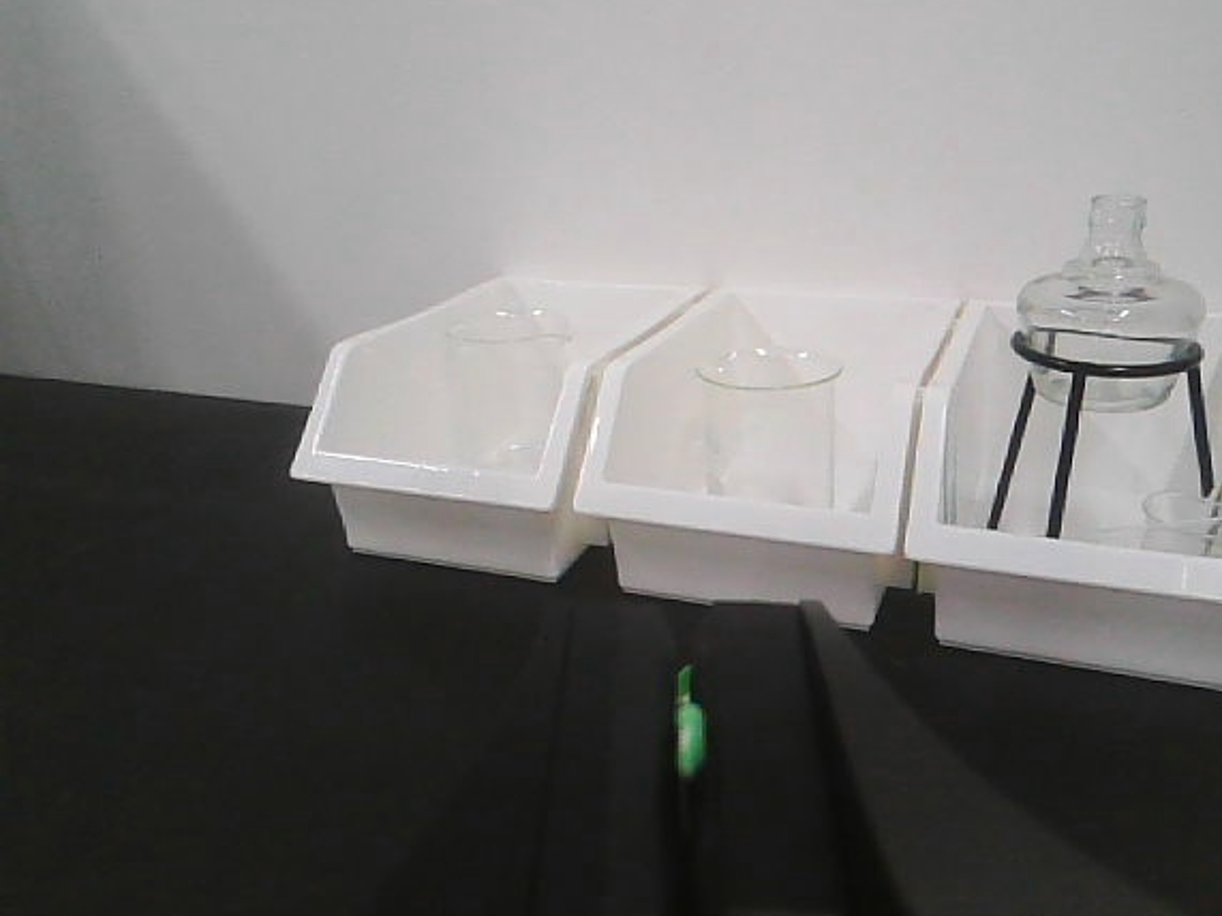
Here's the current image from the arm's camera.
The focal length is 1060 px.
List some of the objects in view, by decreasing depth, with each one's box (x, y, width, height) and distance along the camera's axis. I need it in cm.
1. clear glass beaker: [445, 308, 126, 165]; 64.8 cm
2. white plastic bin: [291, 278, 411, 302]; 58.6 cm
3. white plastic bin: [576, 289, 383, 338]; 52.2 cm
4. clear glass cylinder: [1017, 195, 188, 216]; 45.4 cm

